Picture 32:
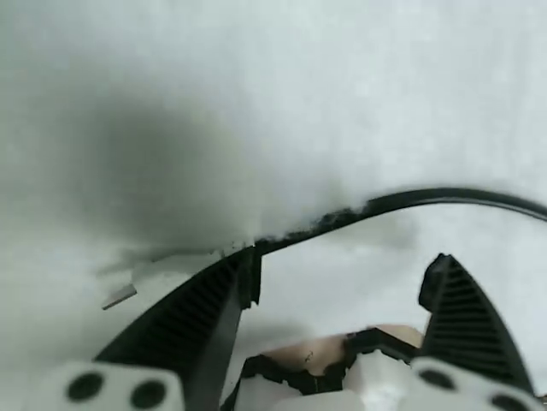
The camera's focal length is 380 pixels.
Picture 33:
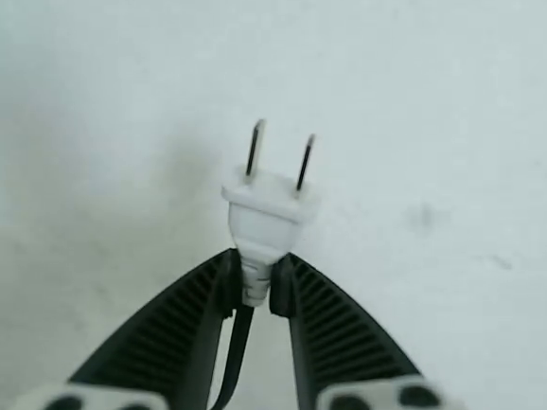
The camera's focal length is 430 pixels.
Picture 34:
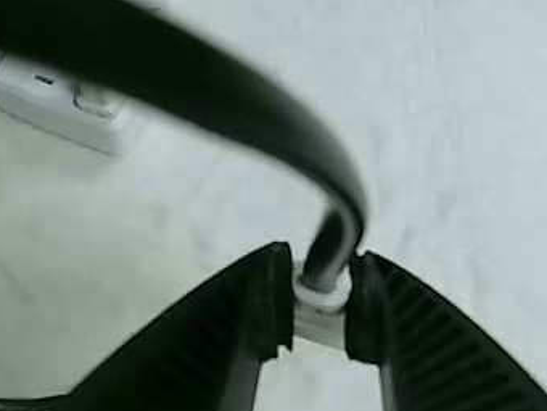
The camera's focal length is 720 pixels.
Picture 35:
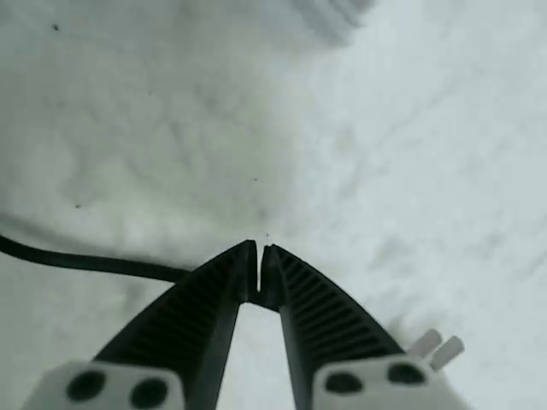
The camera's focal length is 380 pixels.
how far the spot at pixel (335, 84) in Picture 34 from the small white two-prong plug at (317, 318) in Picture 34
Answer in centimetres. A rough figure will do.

15

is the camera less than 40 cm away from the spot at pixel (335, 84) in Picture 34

Yes.

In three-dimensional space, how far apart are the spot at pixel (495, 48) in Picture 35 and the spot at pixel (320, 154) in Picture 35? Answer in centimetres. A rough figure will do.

6

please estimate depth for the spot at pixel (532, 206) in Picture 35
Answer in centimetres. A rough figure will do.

12

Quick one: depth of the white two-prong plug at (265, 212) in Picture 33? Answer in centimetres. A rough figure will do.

11

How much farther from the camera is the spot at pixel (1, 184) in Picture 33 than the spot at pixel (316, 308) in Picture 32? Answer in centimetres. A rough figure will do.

3

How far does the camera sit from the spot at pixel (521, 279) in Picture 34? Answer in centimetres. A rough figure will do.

24

